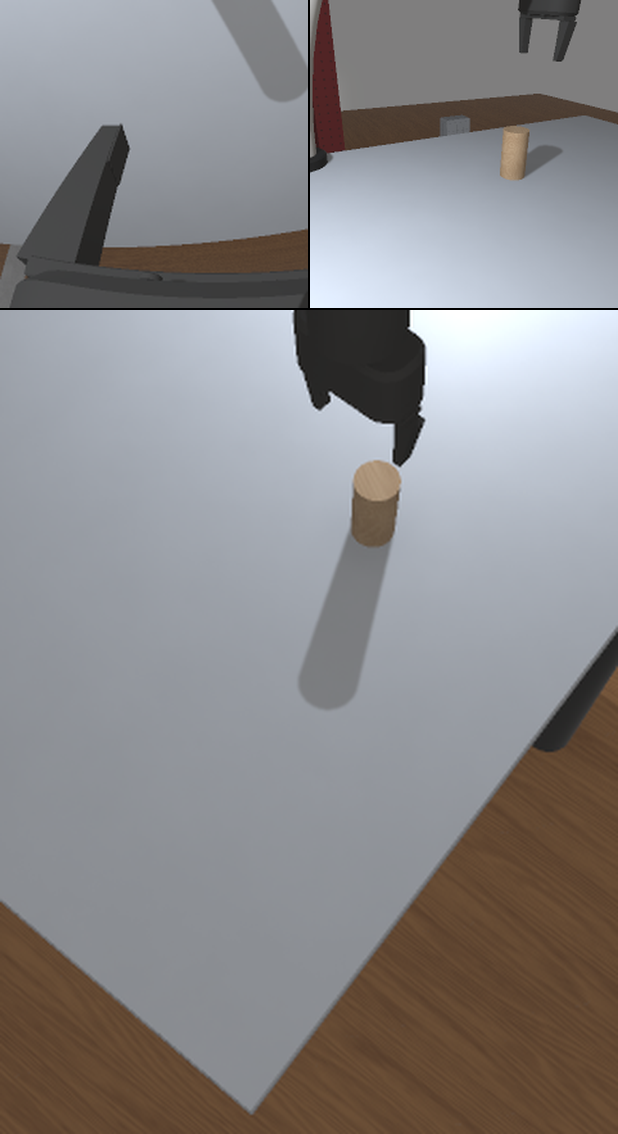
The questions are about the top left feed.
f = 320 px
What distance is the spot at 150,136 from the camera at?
Approx. 40.2 cm.
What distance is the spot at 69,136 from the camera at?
Approx. 41.9 cm.
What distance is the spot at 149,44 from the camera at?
Approx. 30.9 cm.
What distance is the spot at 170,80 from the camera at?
Approx. 33.8 cm.
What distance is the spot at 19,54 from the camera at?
Approx. 33.5 cm.
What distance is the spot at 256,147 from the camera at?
Approx. 39.8 cm.
